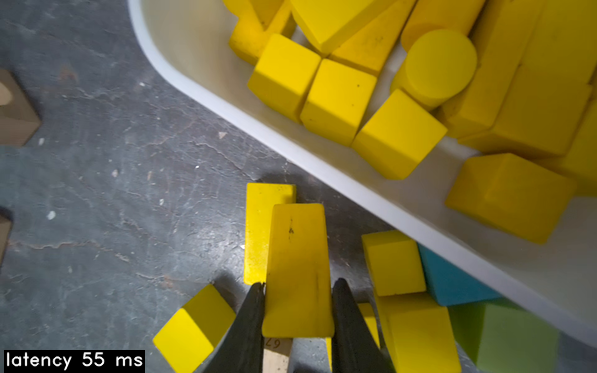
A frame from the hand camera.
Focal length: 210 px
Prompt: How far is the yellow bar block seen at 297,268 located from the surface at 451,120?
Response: about 10.1 cm

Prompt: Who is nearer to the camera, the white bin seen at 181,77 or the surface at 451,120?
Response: the white bin seen at 181,77

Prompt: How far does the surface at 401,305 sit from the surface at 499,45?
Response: about 12.2 cm

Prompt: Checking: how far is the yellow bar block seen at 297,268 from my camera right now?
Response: about 9.3 cm

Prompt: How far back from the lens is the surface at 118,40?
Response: about 16.5 cm

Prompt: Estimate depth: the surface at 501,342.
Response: about 9.5 cm

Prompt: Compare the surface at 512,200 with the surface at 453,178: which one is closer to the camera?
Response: the surface at 512,200

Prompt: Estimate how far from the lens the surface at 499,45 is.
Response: about 9.4 cm

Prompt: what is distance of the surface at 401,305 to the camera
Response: about 10.5 cm

